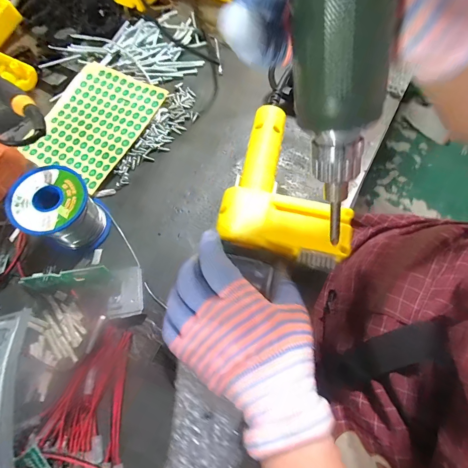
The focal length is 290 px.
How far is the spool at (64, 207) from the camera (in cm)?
28.0
